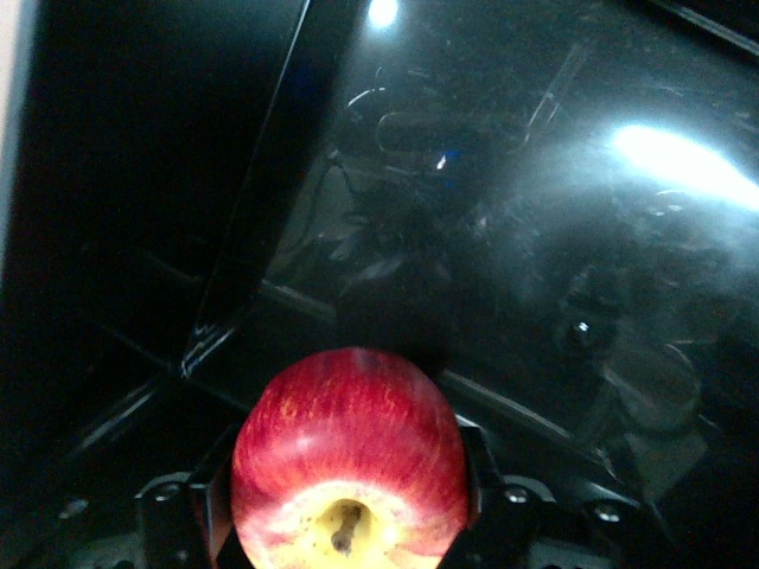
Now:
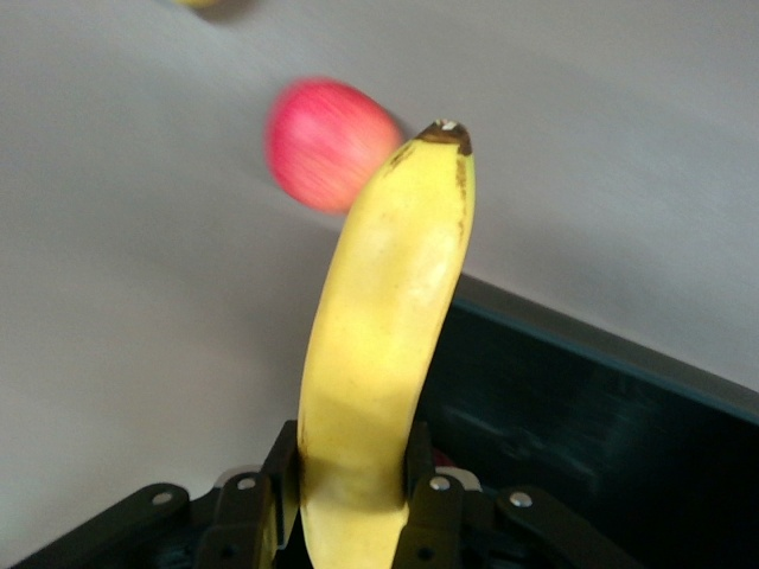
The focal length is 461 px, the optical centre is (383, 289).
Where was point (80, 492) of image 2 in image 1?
out of view
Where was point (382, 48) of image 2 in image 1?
out of view
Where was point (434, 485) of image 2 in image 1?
on the gripper
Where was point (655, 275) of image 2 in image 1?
out of view
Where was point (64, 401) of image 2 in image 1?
out of view
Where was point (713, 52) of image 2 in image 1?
out of view
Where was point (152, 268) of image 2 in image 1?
out of view
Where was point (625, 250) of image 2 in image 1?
out of view
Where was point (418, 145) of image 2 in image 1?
moved
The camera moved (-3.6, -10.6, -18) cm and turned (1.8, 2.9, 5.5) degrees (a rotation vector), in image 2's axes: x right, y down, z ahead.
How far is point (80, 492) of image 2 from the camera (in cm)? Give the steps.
In image 1: out of view, so can't triangulate
Depth by eye: about 42.4 cm
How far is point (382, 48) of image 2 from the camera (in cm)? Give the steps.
In image 1: out of view, so can't triangulate
Depth by eye: about 29.3 cm
